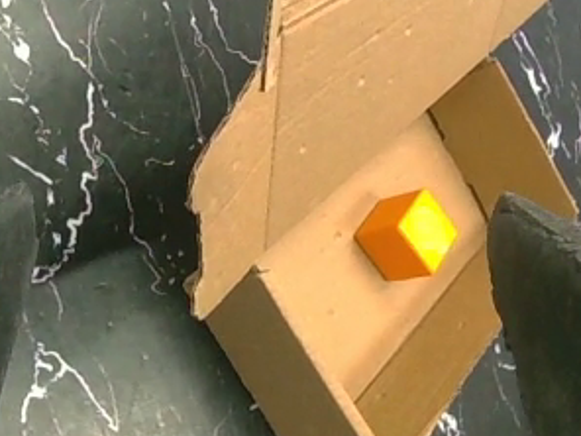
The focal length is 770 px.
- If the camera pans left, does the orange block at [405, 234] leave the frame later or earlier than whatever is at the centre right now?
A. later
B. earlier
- B
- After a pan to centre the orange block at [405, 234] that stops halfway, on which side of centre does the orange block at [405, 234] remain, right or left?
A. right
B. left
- A
